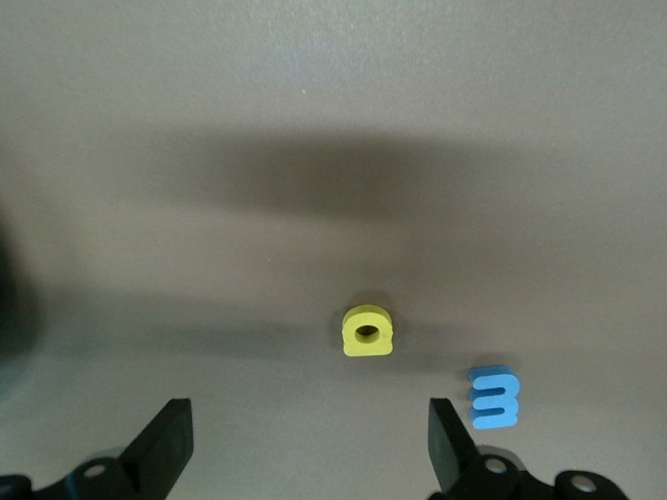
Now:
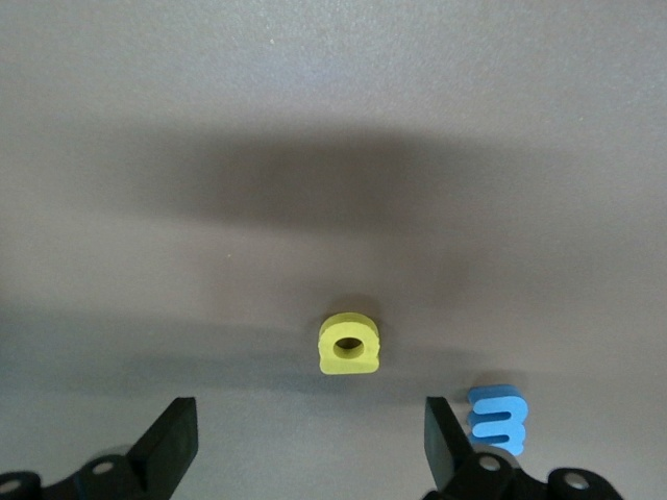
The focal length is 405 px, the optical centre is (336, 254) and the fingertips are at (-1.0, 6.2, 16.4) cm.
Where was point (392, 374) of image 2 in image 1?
[403, 355]
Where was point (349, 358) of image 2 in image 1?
[368, 343]
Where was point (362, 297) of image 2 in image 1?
[377, 291]
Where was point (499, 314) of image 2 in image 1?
[494, 304]
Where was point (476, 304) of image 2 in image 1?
[474, 296]
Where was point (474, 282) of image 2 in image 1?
[473, 277]
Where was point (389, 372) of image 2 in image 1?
[401, 354]
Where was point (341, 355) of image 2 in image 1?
[361, 340]
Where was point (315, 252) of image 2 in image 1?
[334, 246]
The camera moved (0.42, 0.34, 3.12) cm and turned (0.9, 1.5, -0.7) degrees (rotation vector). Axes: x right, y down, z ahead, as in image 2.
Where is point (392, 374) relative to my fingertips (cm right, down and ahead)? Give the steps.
In image 1: (403, 355)
Lens distortion: small
Without the rotation = (403, 355) rotated by (-0.9, -1.5, 0.7) degrees = (391, 362)
Parallax in y = 362 - 374 = -12 px
Pixels from centre = 362 - 254 = 108 px
Depth = (focal length * move down - pixels from centre * move ahead) / parallax = (405 * 0.34 - 108 * 3.12) / (-12) = (137.7 - 336.96) / (-12) = -199.26 / (-12) = 16.6 cm
Right of the camera = (x - centre x) * depth / focal length = (392 - 336) * 16.6 / 405 = 2.3 cm
Down from the camera = (y - centre y) * depth / focal length = (374 - 254) * 16.6 / 405 = 4.9 cm
Offset = (right, down, depth) - fingertips = (2.3, 4.9, 16.6) - (-1.0, 6.2, 16.4) = (3.3, -1.3, 0.2) cm
Between the fingers? maybe
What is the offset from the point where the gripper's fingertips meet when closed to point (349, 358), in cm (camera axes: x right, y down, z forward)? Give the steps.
In image 1: (368, 343)
Lens distortion: small
Without the rotation = (368, 343) rotated by (-0.9, -1.5, 0.7) degrees = (356, 350)
Parallax in y = 350 - 358 = -8 px, too small to triangulate
Estimated depth ~ 16.0 cm
Right of the camera = (x - centre x) * depth / focal length = (349 - 336) * 16.0 / 405 = 0.5 cm
Down from the camera = (y - centre y) * depth / focal length = (358 - 254) * 16.0 / 405 = 4.1 cm
Offset = (right, down, depth) - fingertips = (0.5, 4.1, 16.0) - (-1.0, 6.2, 16.4) = (1.5, -2.1, -0.4) cm
Between the fingers? no
